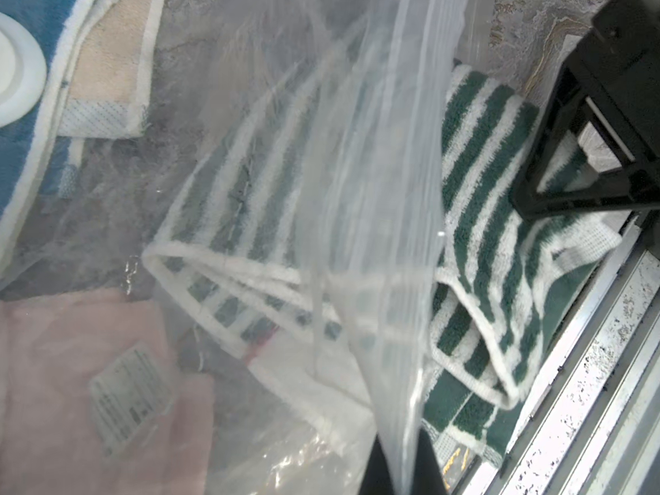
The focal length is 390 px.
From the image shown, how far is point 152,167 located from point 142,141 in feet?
0.050

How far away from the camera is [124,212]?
0.231 m

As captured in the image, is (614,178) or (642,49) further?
(614,178)

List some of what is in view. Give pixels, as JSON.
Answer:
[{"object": "pink towel", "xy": [10, 414]}]

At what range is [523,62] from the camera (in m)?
0.253

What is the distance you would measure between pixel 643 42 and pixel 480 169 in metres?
0.086

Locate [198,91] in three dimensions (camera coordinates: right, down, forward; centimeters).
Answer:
(-7.3, -8.6, 24.4)

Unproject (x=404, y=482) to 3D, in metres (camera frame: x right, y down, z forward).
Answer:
(0.015, 0.042, 0.073)

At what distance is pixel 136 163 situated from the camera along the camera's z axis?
23.5 centimetres

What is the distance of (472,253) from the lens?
0.179 meters

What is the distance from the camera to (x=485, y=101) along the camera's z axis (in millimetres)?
192

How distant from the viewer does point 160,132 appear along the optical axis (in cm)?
23.9

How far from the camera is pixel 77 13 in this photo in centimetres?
22.0

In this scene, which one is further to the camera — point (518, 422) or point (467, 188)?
point (518, 422)

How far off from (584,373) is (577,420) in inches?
1.05

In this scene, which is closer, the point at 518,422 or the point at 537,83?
the point at 518,422

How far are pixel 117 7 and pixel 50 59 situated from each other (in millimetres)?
53

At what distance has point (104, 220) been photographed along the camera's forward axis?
23.0 cm
